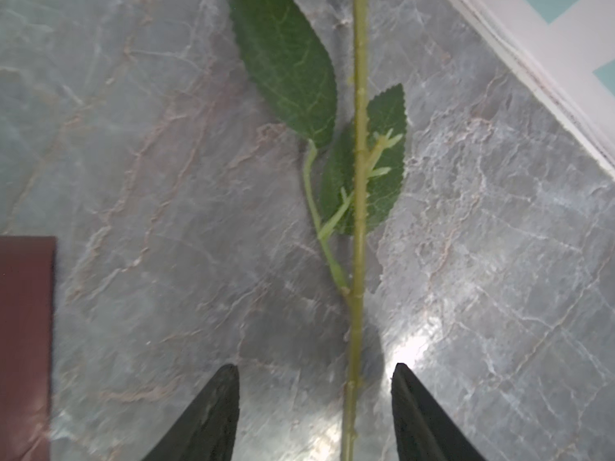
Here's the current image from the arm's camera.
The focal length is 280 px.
If the image is read out row by row starting from the top, is the broad serrated leaf at [284, 55] reached after the flower stem at [350, 443]?
no
With image rows numbered from the top starting at zero, is the row number of the broad serrated leaf at [284, 55] larger than that of the flower stem at [350, 443]?
no
